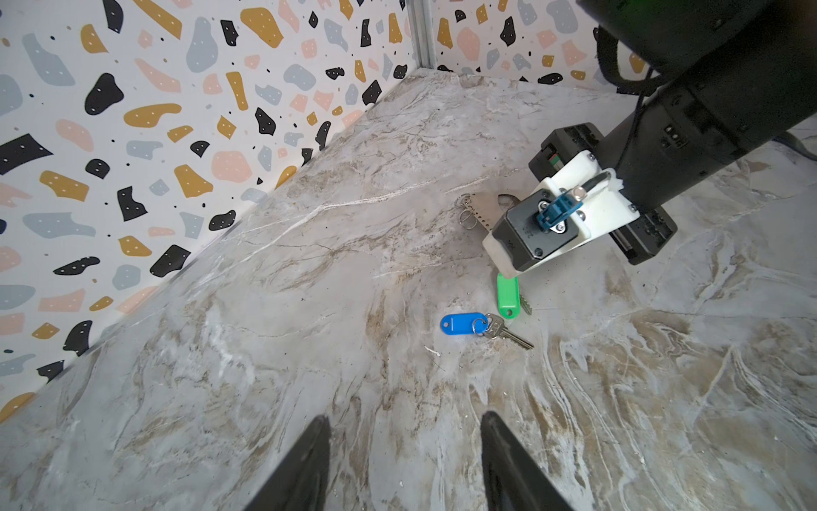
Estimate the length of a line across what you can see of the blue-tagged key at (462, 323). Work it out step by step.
Physical size: about 5.0 cm
Endpoints: (440, 324), (488, 323)
Size in the image = sqrt((488 - 440)^2 + (324 - 323)^2) = 48 px
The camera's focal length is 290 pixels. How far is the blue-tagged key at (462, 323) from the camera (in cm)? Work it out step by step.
Distance from the camera = focal length * physical size / size in the image = 290 * 5.0 / 48 = 30.2 cm
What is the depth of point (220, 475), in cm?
27.7
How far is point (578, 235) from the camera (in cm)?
17.7
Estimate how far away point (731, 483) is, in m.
0.201
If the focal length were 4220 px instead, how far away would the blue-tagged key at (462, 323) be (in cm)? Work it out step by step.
Distance from the camera = focal length * physical size / size in the image = 4220 * 5.0 / 48 = 439.6 cm
